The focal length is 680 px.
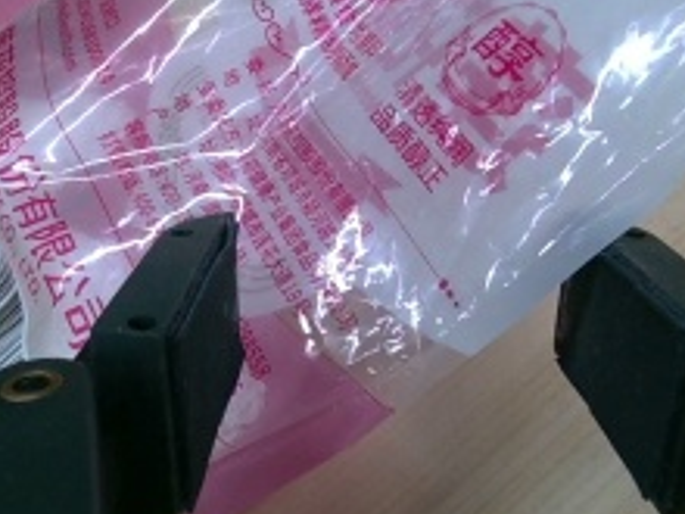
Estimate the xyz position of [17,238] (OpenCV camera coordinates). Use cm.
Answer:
(-6.4, -0.4, 13.4)

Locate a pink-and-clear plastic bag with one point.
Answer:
(322, 95)

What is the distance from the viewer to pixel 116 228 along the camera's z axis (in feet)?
0.397

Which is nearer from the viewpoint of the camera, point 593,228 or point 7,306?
point 593,228

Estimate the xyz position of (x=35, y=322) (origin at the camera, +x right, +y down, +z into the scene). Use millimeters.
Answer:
(-52, 11, 116)

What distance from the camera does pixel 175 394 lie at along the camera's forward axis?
7.4cm

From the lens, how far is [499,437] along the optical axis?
0.131m

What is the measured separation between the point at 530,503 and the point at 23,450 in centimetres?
9.5

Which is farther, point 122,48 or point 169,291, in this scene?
point 122,48

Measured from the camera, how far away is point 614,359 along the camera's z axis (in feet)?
0.251

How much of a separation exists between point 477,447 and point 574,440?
0.72 inches

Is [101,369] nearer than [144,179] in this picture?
Yes

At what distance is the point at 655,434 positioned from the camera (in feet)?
0.223

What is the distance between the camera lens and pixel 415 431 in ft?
0.441

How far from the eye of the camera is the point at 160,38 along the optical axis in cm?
14.1

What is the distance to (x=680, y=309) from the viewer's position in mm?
66

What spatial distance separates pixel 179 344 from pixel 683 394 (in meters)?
0.052
